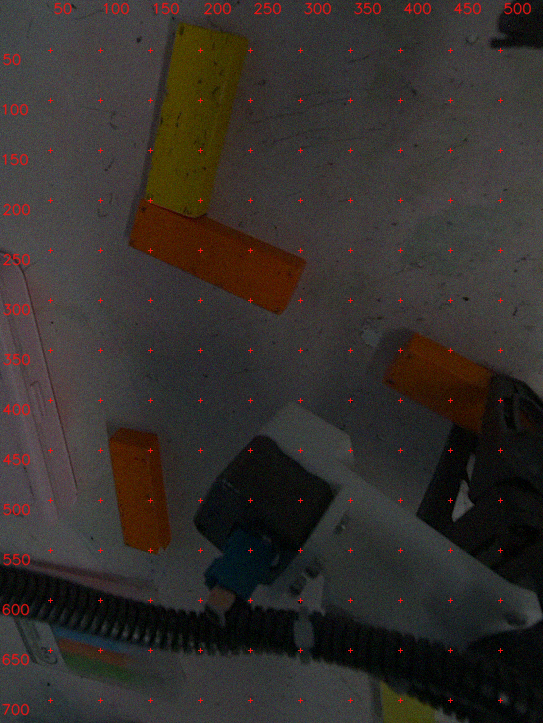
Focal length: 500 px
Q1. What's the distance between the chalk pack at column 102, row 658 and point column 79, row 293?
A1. approx. 31.6 cm

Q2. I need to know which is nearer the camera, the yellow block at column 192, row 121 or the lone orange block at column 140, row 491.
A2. the yellow block

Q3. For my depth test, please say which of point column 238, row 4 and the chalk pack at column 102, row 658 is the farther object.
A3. the chalk pack at column 102, row 658

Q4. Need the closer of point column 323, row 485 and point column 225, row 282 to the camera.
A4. point column 323, row 485

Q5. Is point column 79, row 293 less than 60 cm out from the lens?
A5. yes

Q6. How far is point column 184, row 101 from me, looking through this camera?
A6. approx. 22.3 cm

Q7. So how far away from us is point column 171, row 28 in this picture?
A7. approx. 22.1 cm

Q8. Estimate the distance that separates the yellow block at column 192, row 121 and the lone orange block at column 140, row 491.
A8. approx. 24.8 cm

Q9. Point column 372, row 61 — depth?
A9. approx. 20.5 cm

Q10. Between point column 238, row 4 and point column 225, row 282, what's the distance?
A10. approx. 13.6 cm

